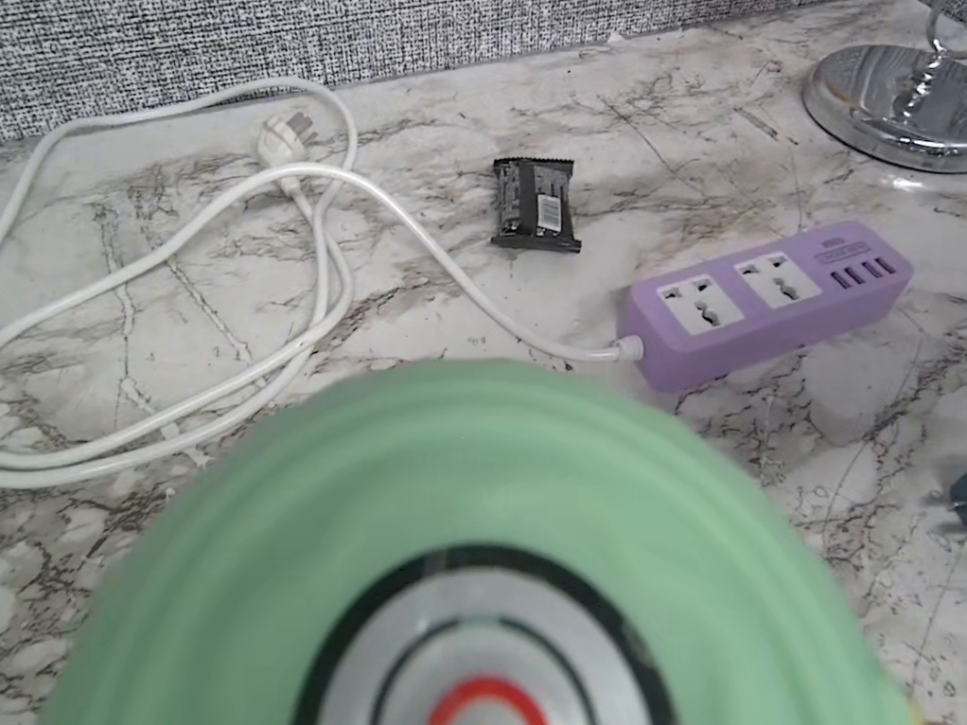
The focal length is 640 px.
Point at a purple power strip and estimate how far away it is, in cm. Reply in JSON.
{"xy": [719, 314], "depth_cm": 31.7}
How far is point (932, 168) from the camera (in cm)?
44.0
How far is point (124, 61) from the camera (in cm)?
47.4
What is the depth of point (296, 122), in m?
0.420
